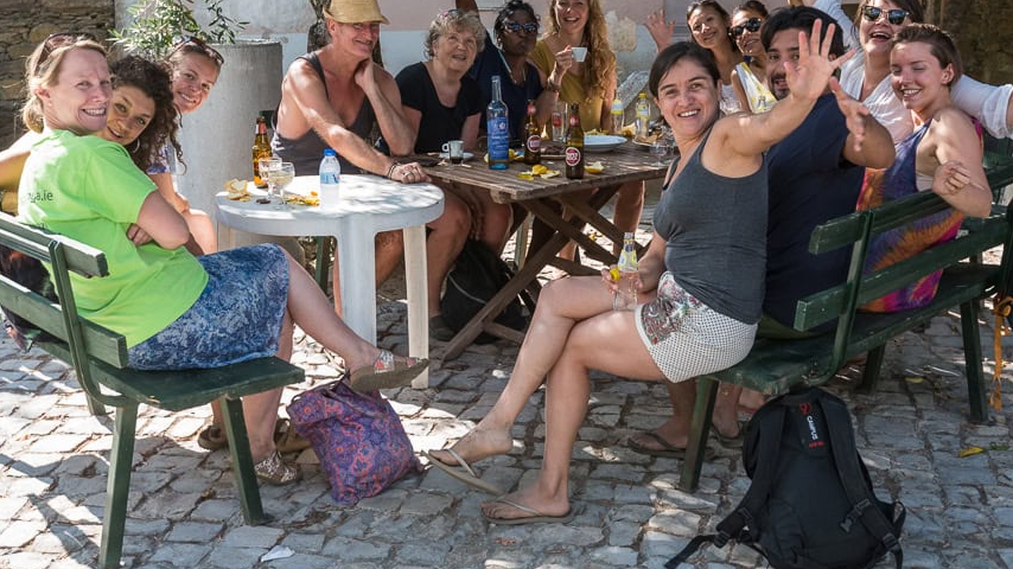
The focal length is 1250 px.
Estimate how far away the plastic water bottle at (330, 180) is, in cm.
469.9
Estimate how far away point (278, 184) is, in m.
4.613
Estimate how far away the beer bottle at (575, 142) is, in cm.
508.2
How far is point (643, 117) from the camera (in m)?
6.113
